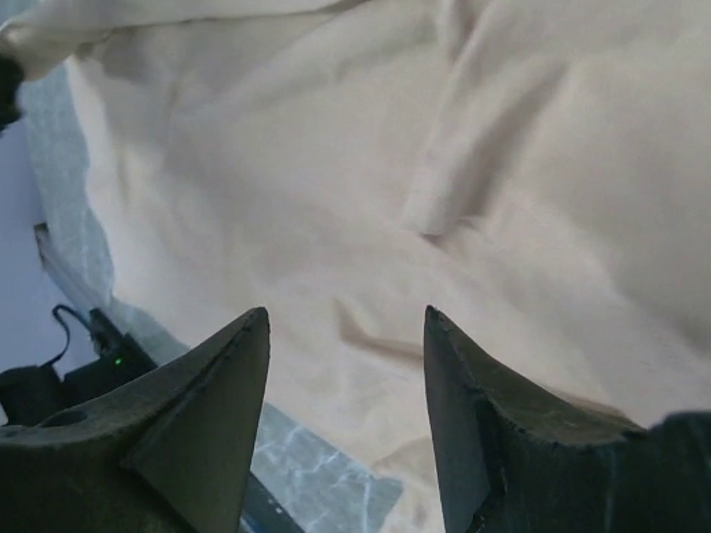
Question: find the forward offset of the cloth near (518, 129) from the fingertips along the approach axis
(in centimeters) Format: JSON
Answer: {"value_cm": 6.1}

Question: can u tell if the cloth near (518, 129) is left or right of gripper
Format: JSON
Answer: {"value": "right"}

